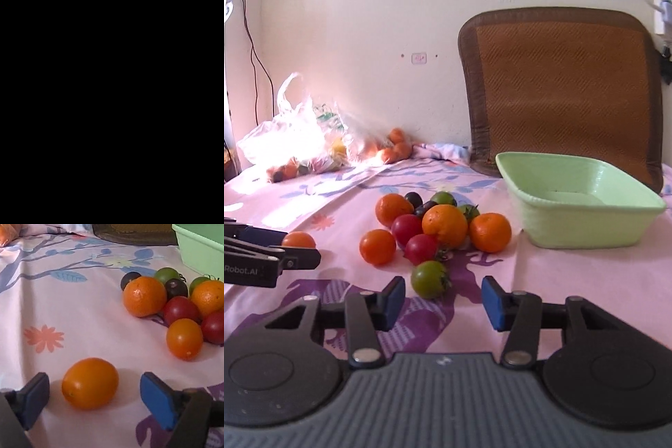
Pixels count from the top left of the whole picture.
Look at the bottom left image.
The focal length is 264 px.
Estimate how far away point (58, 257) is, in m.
0.332
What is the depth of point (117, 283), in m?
0.276
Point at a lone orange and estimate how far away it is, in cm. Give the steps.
Location: (90, 383)
Edge pixels: (63, 375), (116, 392)
Apparent span = sqrt((116 - 63)^2 + (392 - 375)^2) = 56 px
Actual span ≈ 3.1 cm
Distance from the camera = focal length * actual span / apparent span = 264 * 3.1 / 56 = 14.6 cm
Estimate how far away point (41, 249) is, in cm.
35.5
